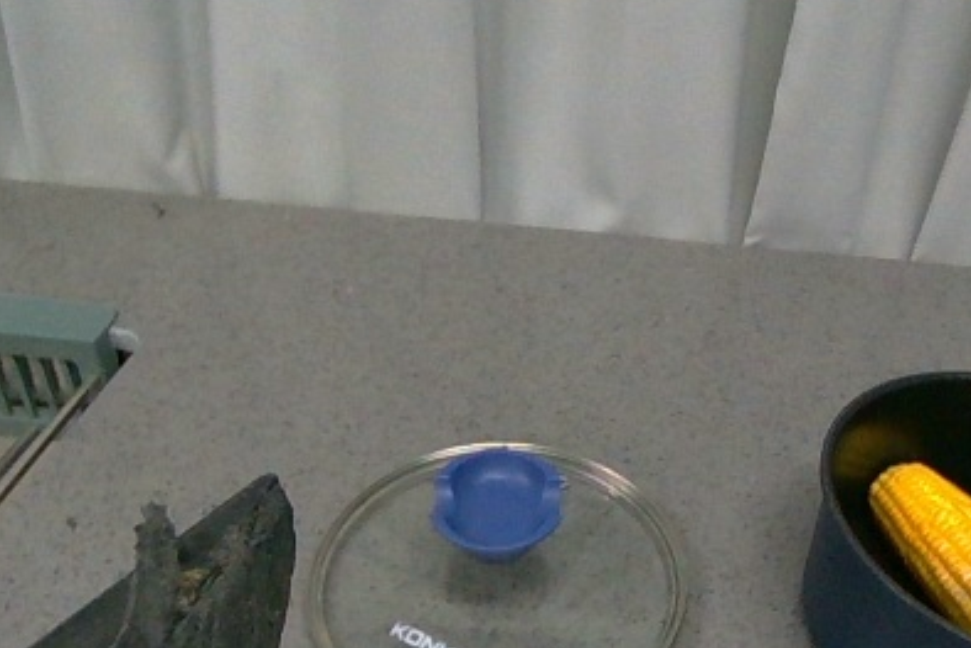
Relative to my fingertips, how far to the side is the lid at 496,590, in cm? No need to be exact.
6 left

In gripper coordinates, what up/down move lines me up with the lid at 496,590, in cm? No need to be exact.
26 down

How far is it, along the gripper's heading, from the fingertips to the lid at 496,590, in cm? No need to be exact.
25

